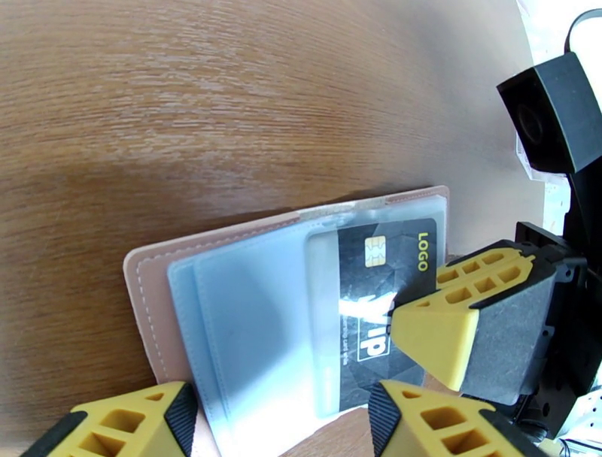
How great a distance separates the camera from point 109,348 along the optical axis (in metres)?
0.076

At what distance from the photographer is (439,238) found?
0.391ft

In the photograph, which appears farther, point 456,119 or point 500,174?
point 500,174

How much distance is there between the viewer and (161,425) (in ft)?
0.209

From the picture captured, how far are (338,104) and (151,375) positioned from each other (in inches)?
4.44

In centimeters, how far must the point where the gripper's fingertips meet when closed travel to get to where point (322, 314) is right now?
3.1

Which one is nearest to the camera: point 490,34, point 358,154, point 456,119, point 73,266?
point 73,266

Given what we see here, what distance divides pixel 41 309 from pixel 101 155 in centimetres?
4.5

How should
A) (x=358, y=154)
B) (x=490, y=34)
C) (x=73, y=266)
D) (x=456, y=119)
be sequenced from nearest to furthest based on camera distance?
(x=73, y=266) → (x=358, y=154) → (x=456, y=119) → (x=490, y=34)

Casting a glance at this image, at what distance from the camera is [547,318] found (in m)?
0.080

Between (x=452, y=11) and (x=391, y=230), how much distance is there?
0.190 meters

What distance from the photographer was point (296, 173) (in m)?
0.104

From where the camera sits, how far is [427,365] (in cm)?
10.3

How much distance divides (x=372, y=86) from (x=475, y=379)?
122mm

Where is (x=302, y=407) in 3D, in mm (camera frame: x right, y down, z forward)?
(7, 69, 115)

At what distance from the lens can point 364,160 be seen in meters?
0.120

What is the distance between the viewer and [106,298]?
7.5 centimetres

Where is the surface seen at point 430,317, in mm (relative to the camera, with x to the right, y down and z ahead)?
(51, 28, 101)

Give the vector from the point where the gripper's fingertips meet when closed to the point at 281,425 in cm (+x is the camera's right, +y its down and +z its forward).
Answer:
(-0.4, 2.7, 2.0)

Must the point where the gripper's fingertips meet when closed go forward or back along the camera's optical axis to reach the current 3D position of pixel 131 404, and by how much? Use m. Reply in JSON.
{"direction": "back", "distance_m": 0.020}

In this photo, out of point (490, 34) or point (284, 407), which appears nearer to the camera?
point (284, 407)

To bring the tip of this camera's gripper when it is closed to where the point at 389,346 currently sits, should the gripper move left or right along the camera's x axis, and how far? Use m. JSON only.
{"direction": "right", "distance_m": 0.041}

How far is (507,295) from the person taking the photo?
8.4 centimetres

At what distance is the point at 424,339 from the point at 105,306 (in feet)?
0.349

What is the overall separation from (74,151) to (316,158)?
77mm

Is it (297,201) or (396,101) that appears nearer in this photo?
(297,201)

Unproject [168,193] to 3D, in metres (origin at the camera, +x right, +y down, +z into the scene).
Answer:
(-0.032, -0.012, 0.081)
